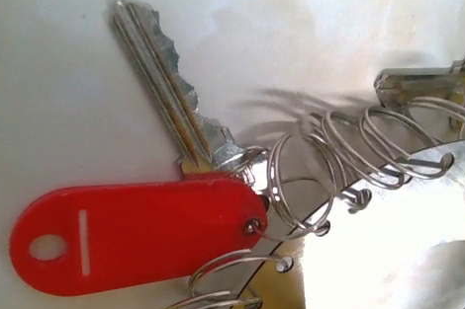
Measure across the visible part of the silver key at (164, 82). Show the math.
True span ~ 3.5 cm
Endpoints: (114, 5), (221, 170)
Span in pixels = sqrt((221 - 114)**2 + (170 - 5)**2) = 197 px
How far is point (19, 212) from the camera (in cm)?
6.6
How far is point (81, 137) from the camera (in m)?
0.066
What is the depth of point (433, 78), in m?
0.103
